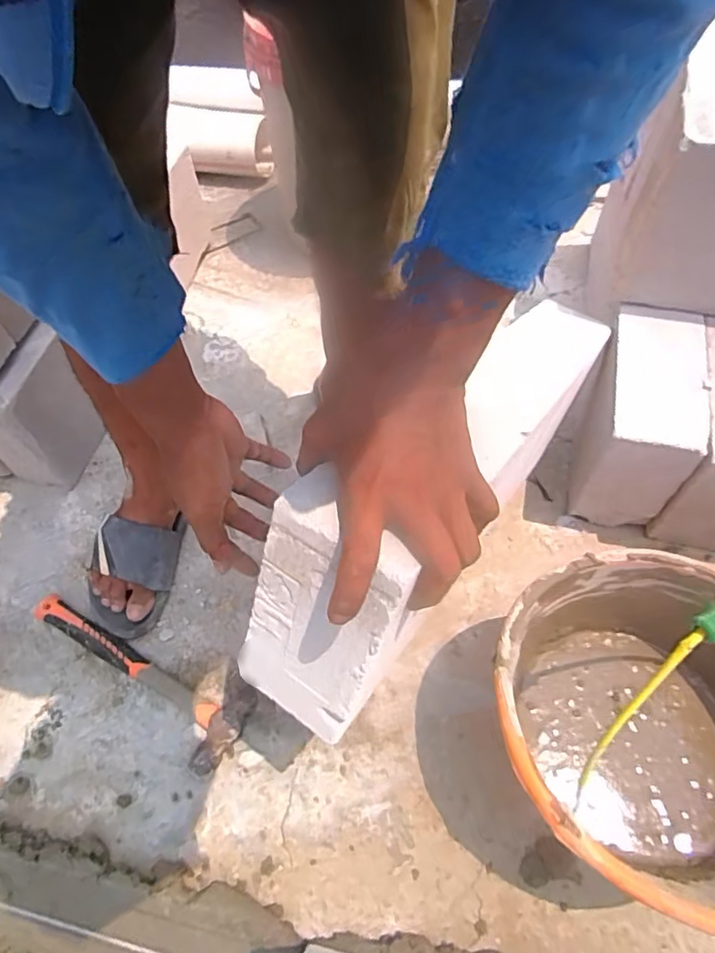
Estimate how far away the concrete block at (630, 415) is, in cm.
76.8
